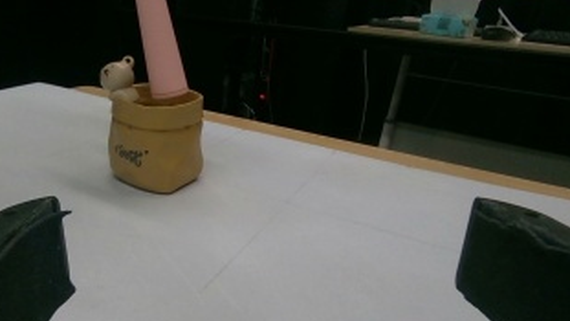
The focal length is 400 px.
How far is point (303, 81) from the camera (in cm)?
173.6
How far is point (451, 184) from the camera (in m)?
0.387
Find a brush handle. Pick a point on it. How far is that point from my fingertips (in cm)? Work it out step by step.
Where the fingertips would meet: pixel (259, 223), depth ≈ 11.2 cm
Brush handle: pixel (160, 44), depth ≈ 31.2 cm
Forward = object depth - fingertip depth = 31.2 - 11.2 = 20.0 cm
Right of the fingertips ≈ -6.2 cm
Down from the fingertips ≈ -12.8 cm
Straight-line distance = sqrt(forward^2 + right^2 + down^2) = sqrt(20.0^2 + (-6.2)^2 + (-12.8)^2) = 24.5 cm
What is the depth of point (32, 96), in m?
0.585
